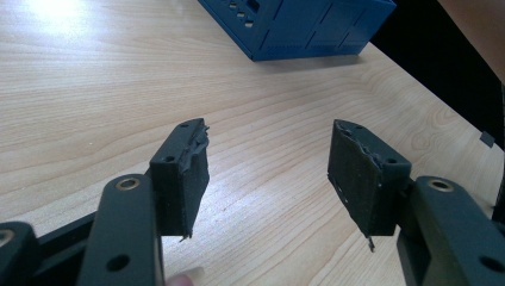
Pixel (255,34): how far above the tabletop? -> ~0.027 m
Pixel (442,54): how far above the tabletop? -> ~0.041 m
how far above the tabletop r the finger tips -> ~0.078 m
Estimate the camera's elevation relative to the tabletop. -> ~0.148 m
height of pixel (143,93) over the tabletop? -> ~0.000 m
